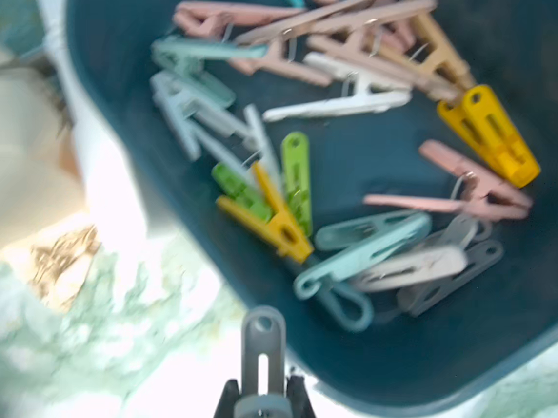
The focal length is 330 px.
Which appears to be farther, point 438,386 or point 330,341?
point 330,341

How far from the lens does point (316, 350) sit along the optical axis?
15.3 cm

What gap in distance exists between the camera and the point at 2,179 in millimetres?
131

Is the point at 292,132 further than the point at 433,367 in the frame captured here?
Yes

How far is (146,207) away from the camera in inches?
6.64

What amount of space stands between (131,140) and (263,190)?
7.0 cm

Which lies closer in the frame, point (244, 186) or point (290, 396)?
point (290, 396)

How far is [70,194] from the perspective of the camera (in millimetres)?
162

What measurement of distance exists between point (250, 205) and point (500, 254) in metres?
0.126

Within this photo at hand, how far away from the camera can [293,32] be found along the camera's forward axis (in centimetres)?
18.1

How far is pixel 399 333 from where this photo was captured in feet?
0.581

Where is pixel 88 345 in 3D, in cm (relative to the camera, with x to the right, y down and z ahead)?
(-13.6, 9.0, 21.8)

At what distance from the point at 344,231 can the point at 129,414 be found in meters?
0.188

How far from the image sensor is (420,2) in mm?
172

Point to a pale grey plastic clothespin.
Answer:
(262, 347)

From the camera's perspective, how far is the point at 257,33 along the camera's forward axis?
0.181m

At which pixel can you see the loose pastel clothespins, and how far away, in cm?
(344,103), 17.7 cm

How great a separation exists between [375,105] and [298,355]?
12.2 cm

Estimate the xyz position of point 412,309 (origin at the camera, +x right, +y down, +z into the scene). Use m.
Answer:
(0.069, 0.049, 0.178)
